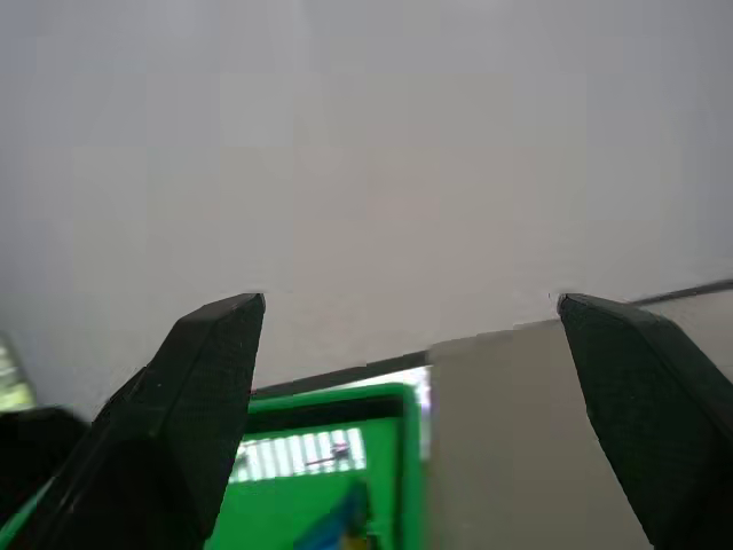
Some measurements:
For the log: distance between the surface at (x=700, y=507) and the surface at (x=260, y=325)? -> Looks like 0.084 m.
For the log: distance between the surface at (x=181, y=384) and the surface at (x=680, y=377)? -> Looks like 0.072 m.
For the log: distance between the surface at (x=663, y=466) and the surface at (x=212, y=465)? -> Looks like 0.071 m.
depth of the surface at (x=700, y=507) -> I'd estimate 0.062 m.
Could you check if the surface at (x=181, y=384) is closer to the camera than 0.1 m? Reply YES or NO. -> YES
The surface at (x=663, y=466) and the surface at (x=260, y=325): how much farther off is the second one? -> It's 0.035 m deeper.
What is the distance between the camera and the surface at (x=152, y=421)? -> I'd estimate 0.059 m.
